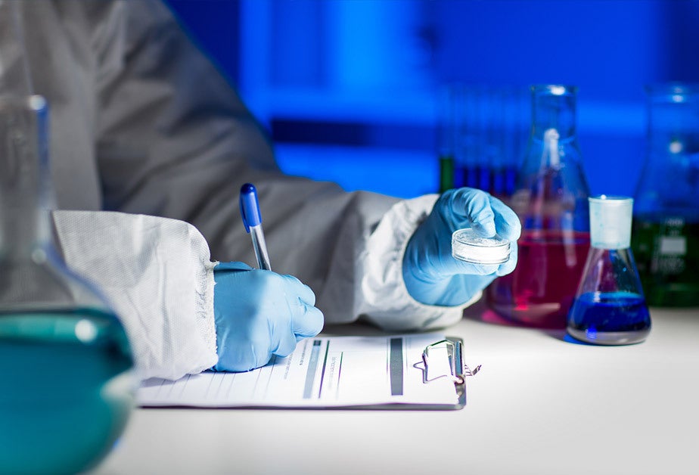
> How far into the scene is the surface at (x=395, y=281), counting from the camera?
111.6 cm
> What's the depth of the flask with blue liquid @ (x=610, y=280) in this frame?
107.7 cm
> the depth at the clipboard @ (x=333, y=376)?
99.4 cm
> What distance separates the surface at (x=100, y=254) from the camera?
96.1 cm
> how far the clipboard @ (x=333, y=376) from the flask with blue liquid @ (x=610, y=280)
26.8 cm
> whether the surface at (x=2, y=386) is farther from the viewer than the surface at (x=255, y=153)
No
